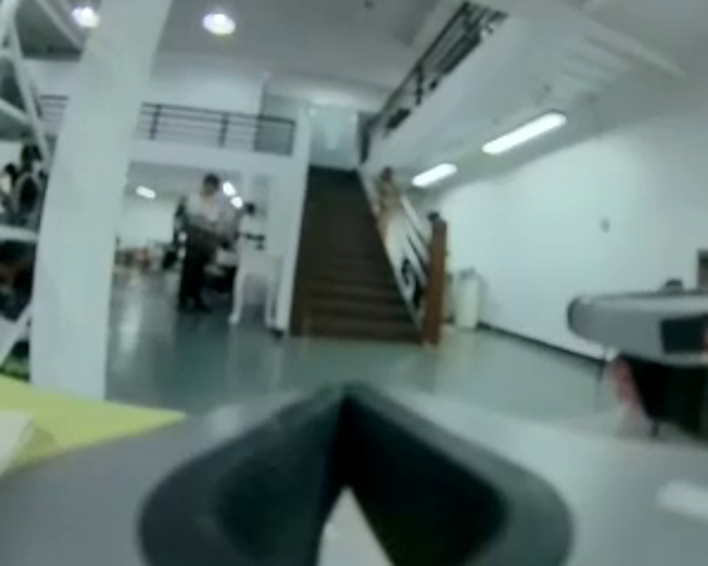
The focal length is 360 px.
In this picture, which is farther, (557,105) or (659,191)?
(557,105)

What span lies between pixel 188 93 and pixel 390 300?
592.8 centimetres

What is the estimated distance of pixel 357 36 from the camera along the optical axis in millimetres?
6208

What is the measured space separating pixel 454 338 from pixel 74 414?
12.409 feet

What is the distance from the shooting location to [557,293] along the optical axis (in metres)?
3.621

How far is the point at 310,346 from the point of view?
311.4 cm

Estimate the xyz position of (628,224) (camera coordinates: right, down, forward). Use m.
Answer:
(2.438, -0.423, 2.716)

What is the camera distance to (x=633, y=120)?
2524 millimetres

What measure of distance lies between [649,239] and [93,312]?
12.354ft

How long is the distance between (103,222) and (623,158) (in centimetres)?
387.9

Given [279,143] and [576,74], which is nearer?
[576,74]

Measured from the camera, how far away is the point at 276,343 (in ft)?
10.136

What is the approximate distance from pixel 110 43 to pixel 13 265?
146.2 centimetres

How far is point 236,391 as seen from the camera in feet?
6.518

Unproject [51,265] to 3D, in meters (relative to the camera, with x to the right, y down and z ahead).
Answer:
(-1.137, -0.021, 1.105)

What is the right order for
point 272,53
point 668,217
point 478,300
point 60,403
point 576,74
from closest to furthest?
point 60,403
point 668,217
point 576,74
point 478,300
point 272,53

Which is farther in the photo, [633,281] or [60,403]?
[633,281]

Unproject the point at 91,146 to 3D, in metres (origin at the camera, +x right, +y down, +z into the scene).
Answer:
(-1.009, -0.486, 1.101)

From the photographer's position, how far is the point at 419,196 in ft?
20.001

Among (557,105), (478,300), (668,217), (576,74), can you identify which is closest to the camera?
(668,217)

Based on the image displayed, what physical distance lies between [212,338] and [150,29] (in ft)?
7.741

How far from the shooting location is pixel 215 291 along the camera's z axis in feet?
14.675

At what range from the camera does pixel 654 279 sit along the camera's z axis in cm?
248.4
